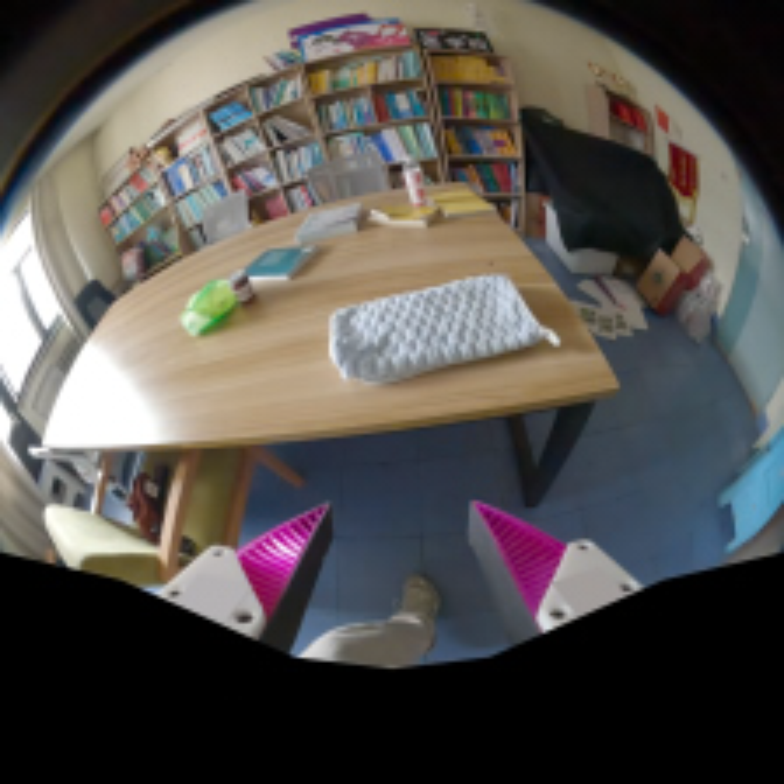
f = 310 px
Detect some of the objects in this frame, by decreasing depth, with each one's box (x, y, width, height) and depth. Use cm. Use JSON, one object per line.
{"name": "gray chair", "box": [203, 189, 49, 56], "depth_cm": 187.5}
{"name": "wooden bookshelf", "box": [304, 35, 140, 147], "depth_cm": 181.9}
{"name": "cardboard box", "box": [546, 203, 74, 73], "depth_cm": 161.0}
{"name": "gray chair", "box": [308, 147, 84, 56], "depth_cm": 152.5}
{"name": "yellow book", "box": [430, 189, 67, 28], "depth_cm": 91.3}
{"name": "yellow book", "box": [368, 203, 73, 25], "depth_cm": 87.9}
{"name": "white bottle", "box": [402, 158, 25, 48], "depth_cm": 83.4}
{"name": "teal book", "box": [245, 245, 73, 35], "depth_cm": 82.8}
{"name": "green plastic bag", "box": [182, 280, 56, 56], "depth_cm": 70.3}
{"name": "white quilted pouch", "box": [329, 276, 231, 109], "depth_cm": 49.0}

